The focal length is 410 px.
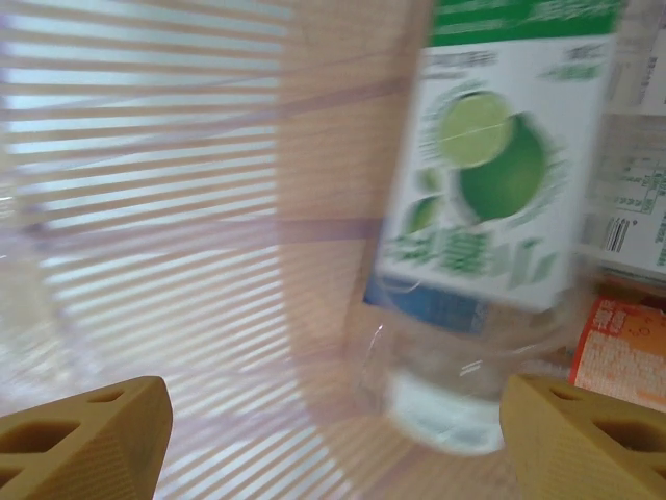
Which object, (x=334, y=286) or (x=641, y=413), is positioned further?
(x=334, y=286)

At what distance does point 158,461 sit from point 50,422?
1.08 inches

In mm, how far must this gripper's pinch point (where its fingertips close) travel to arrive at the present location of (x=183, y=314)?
76

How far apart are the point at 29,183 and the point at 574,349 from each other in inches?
7.78

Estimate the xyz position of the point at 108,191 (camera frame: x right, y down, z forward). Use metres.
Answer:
(-0.067, -0.017, 0.122)

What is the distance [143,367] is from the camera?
0.454ft

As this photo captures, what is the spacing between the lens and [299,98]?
0.151 meters

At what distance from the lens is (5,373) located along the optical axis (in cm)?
11.6

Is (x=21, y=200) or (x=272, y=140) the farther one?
(x=272, y=140)

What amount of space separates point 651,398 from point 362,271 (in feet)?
0.404

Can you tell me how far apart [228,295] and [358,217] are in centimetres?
7.1

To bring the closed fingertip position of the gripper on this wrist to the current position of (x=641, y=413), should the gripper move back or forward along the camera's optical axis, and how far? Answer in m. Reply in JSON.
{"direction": "back", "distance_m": 0.021}

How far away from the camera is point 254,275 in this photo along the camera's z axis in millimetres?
164

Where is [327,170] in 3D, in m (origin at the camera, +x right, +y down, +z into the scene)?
(-0.003, -0.033, 0.174)

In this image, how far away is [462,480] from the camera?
0.588ft

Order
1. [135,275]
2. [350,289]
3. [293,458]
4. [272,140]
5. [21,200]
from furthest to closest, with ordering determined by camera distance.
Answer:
[350,289], [293,458], [272,140], [135,275], [21,200]

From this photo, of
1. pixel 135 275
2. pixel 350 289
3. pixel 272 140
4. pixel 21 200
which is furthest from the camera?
pixel 350 289

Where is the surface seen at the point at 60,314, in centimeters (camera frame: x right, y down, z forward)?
(-8.0, 1.9, 11.9)

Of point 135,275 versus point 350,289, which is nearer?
point 135,275

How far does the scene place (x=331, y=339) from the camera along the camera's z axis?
19.5cm

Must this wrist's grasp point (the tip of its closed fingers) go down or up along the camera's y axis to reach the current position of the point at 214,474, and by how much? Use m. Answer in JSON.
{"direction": "down", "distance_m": 0.052}

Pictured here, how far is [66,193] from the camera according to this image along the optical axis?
0.376 feet

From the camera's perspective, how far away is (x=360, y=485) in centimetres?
17.3

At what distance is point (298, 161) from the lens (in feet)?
0.536

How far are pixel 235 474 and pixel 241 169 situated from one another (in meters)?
0.117

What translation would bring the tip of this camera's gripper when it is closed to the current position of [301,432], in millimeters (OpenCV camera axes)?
(-15, 46, 86)

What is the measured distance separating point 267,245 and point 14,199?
8.3cm
